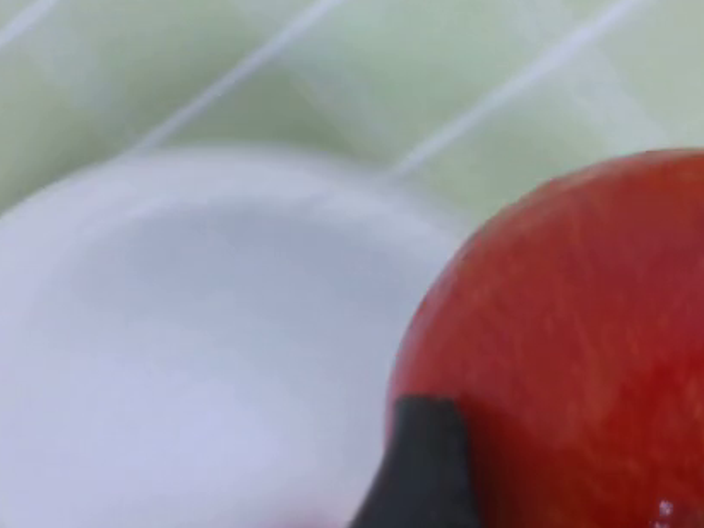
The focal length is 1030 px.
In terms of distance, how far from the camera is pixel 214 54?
245 millimetres

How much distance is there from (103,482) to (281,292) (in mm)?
71

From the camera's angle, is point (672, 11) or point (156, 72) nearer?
point (672, 11)

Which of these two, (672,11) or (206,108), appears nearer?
(672,11)

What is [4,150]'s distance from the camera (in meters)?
0.259

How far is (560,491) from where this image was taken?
0.092 meters

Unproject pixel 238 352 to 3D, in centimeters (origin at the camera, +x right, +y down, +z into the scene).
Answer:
(-2.8, 2.2, 25.5)

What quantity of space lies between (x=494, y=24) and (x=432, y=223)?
0.153 feet

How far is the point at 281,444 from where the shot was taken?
0.258 m

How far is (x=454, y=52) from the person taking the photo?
235mm

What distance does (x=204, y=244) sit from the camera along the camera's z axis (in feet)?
0.820

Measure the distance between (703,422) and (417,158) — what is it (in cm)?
15.5

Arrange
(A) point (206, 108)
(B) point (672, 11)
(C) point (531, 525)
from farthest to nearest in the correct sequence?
(A) point (206, 108) > (B) point (672, 11) > (C) point (531, 525)

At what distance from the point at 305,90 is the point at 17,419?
0.112 meters

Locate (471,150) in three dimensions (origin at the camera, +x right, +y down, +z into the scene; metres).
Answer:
(0.028, -0.026, 0.238)

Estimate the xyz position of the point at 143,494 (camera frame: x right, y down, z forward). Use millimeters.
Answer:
(-54, 59, 267)

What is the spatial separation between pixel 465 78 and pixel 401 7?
0.070 feet

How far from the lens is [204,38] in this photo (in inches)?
9.63

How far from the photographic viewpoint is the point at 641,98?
229 millimetres

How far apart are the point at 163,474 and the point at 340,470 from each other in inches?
1.81

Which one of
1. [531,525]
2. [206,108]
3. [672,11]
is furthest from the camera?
[206,108]

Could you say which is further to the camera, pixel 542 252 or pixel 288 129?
pixel 288 129

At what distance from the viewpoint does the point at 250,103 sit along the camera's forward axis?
0.245m
